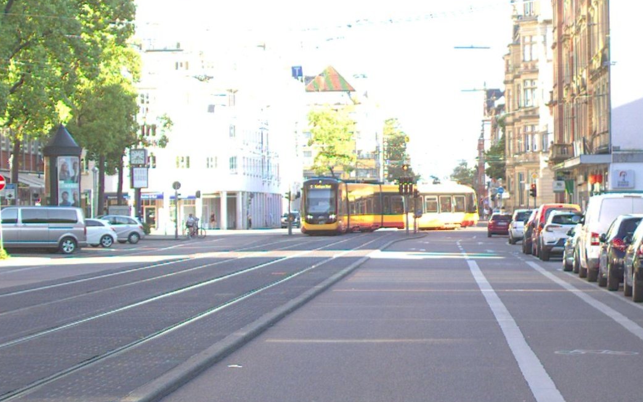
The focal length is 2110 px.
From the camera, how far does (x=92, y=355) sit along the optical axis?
70.8ft

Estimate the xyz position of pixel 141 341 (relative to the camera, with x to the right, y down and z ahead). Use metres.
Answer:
(-2.02, 1.57, 23.82)

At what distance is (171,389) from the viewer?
17035 mm

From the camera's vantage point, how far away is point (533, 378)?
766 inches

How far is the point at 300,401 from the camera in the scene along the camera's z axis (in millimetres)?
16891

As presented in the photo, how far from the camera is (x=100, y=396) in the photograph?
54.0ft

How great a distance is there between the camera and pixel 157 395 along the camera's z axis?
645 inches

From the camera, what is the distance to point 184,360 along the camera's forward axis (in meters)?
20.1

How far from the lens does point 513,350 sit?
23149mm

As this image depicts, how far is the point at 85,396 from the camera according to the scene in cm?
1652
